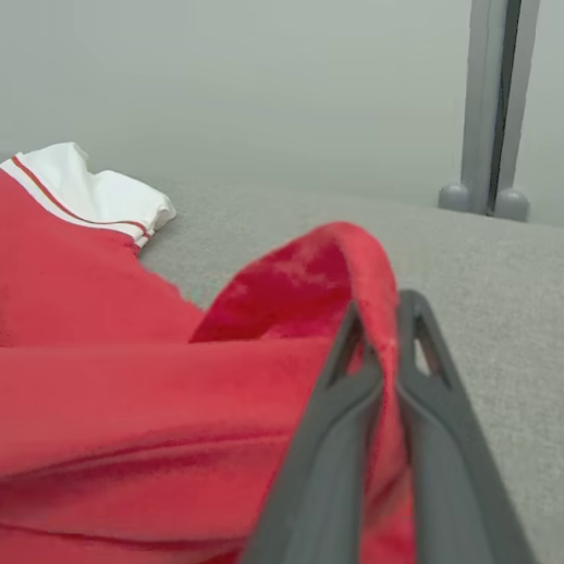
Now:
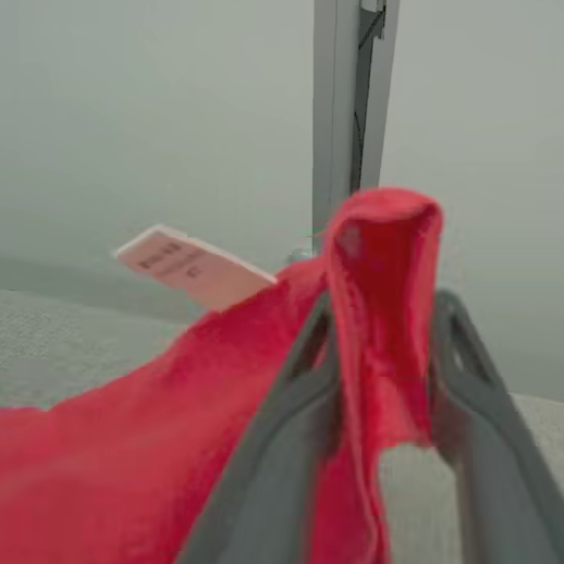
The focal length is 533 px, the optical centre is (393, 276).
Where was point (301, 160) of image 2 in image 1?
[457, 100]
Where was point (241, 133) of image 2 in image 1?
[408, 80]
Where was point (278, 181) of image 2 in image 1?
[437, 121]
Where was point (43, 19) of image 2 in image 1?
[254, 0]
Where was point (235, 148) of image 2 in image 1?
[402, 94]
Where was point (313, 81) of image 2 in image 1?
[471, 26]
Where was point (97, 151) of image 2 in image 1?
[287, 110]
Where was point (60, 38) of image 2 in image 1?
[266, 14]
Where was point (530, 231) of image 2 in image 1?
out of view
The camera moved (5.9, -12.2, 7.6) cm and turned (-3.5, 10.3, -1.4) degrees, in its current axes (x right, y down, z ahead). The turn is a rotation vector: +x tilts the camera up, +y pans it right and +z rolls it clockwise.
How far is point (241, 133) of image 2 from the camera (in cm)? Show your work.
In image 1: (408, 80)
Lens distortion: small
Without the rotation = (408, 80) rotated by (3.5, -10.3, 1.4) degrees = (316, 39)
Shift in y = 39 - 133 = -94 px
Pixels from centre = 39 - 276 = -237 px
Depth = (focal length * move down - pixels from centre * move ahead) / shift = (533 * (-12.2) - (-237) * 7.6) / (-94) = (-6502.6 - (-1801.2)) / (-94) = -4701.4 / (-94) = 50.0 cm
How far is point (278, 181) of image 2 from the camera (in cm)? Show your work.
In image 1: (437, 121)
Lens distortion: small
Without the rotation = (437, 121) rotated by (3.5, -10.3, 1.4) degrees = (345, 85)
Shift in y = 85 - 181 = -96 px
Pixels from centre = 85 - 276 = -191 px
Depth = (focal length * move down - pixels from centre * move ahead) / shift = (533 * (-12.2) - (-191) * 7.6) / (-96) = (-6502.6 - (-1451.6)) / (-96) = -5051 / (-96) = 52.6 cm
